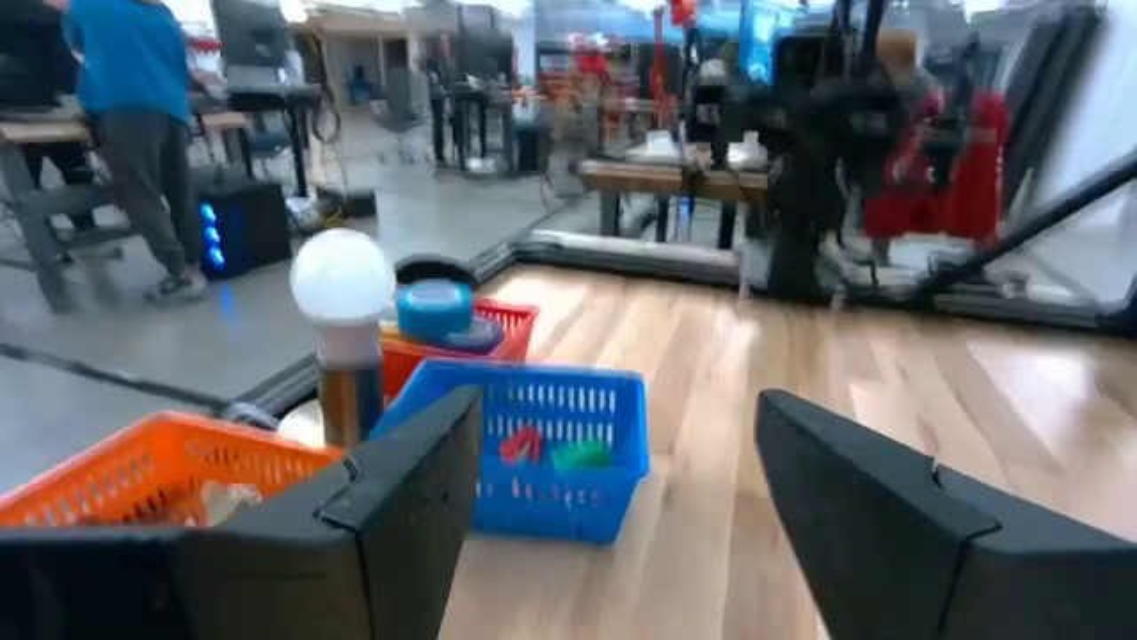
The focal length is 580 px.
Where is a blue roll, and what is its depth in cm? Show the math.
Location: (436, 301)
Endpoints: (398, 312), (471, 312)
Span in pixels = 471 − 398 = 73 px
Actual span ≈ 5.6 cm
Depth = focal length × actual span ÷ span in pixels = 580 × 5.6 ÷ 73 = 44.5 cm
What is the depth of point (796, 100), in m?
0.48
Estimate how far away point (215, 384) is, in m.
2.18
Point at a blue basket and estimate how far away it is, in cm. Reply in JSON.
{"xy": [578, 402], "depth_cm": 39.8}
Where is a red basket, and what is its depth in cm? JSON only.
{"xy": [404, 354], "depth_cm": 42.5}
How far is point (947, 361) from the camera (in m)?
0.56
